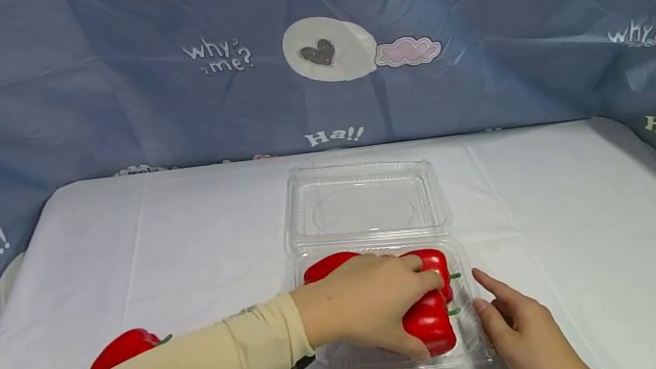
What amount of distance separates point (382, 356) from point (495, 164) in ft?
1.272

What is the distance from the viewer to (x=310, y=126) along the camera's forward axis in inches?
28.33

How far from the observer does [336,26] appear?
53.9cm

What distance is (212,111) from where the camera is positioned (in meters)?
0.671

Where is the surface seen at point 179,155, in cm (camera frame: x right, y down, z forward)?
(-24.3, -5.5, 76.1)

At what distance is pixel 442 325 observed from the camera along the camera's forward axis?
477 millimetres

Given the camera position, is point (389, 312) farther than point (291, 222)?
No

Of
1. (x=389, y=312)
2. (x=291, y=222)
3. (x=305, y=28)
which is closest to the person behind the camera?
(x=389, y=312)

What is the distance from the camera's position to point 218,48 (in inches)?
22.47

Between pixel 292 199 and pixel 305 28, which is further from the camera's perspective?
pixel 292 199

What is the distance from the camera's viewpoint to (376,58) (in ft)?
1.910

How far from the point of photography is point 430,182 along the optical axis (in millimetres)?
711

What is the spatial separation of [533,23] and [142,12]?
0.516 metres

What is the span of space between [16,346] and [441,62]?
2.144ft

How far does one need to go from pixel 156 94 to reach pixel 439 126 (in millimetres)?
451

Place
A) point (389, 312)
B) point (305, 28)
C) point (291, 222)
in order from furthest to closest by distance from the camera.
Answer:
point (291, 222) > point (305, 28) > point (389, 312)

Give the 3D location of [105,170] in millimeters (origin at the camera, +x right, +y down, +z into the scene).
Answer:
(-356, -27, 753)

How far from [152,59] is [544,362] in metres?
0.580

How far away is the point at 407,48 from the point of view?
1.873 ft

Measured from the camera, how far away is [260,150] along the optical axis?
30.20 inches

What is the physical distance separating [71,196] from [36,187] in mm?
48

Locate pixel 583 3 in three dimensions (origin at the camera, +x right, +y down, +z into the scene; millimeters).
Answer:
(353, -277, 587)
